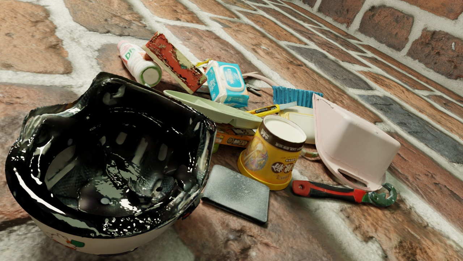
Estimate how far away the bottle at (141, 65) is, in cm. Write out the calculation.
Edge pixels: (118, 43), (158, 83)
Physical size parallel to the image plane ≈ 15.0 cm
Size in the image = sqrt((158 - 118)^2 + (83 - 43)^2) = 57 px
Focal length ≈ 330 px
Distance from the camera = focal length * physical size / size in the image = 330 * 15.0 / 57 = 86.8 cm
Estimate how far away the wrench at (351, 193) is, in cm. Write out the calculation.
Edge pixels: (293, 191), (397, 195)
Physical size parallel to the image plane ≈ 22.5 cm
Size in the image = sqrt((397 - 293)^2 + (195 - 191)^2) = 104 px
Distance from the camera = focal length * physical size / size in the image = 330 * 22.5 / 104 = 71.4 cm
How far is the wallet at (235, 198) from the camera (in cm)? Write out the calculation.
Edge pixels: (207, 181), (268, 207)
Physical size parallel to the image plane ≈ 12.1 cm
Size in the image = sqrt((268 - 207)^2 + (207 - 181)^2) = 66 px
Distance from the camera = focal length * physical size / size in the image = 330 * 12.1 / 66 = 60.5 cm
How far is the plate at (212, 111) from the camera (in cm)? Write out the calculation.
Edge pixels: (163, 92), (260, 123)
Physical size parallel to the image plane ≈ 22.5 cm
Size in the image = sqrt((260 - 163)^2 + (123 - 92)^2) = 102 px
Distance from the camera = focal length * physical size / size in the image = 330 * 22.5 / 102 = 72.8 cm
